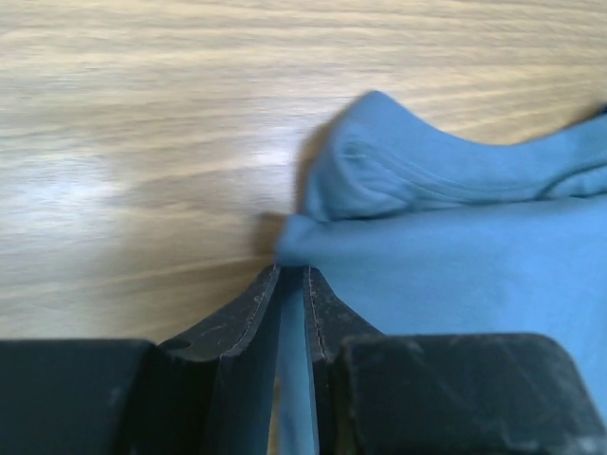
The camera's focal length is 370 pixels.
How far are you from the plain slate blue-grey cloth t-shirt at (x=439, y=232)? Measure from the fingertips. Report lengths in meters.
0.071 m.
